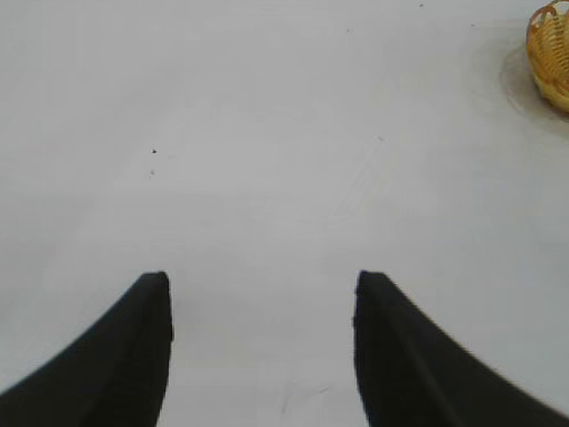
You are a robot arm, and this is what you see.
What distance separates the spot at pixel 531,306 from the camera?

368 mm

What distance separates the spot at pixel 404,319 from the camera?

100 mm

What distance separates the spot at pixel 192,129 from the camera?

431 mm

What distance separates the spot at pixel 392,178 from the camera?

416 mm

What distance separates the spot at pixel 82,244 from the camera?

375 mm

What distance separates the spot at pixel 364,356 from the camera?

115 mm

